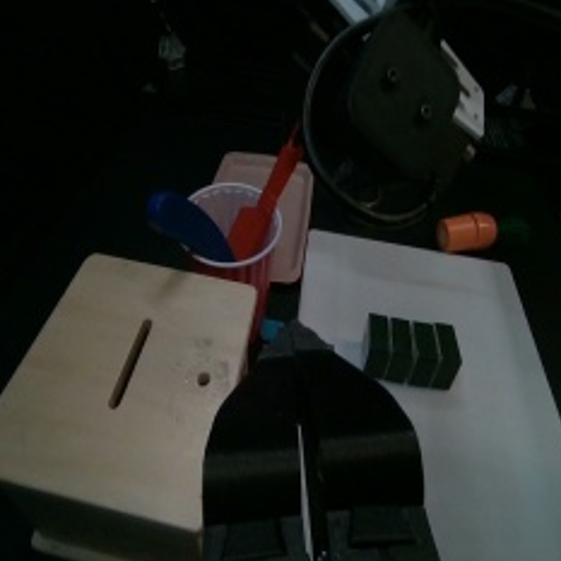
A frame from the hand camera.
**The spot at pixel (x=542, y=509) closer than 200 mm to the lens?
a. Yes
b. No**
b

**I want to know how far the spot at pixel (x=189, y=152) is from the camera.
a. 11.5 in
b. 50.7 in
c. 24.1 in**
c

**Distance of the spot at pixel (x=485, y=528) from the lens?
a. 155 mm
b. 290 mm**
b

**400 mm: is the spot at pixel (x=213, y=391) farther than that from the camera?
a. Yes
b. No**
b

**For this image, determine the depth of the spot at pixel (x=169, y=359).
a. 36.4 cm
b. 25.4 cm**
b

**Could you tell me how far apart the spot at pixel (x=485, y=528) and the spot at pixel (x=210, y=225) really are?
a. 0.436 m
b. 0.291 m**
b

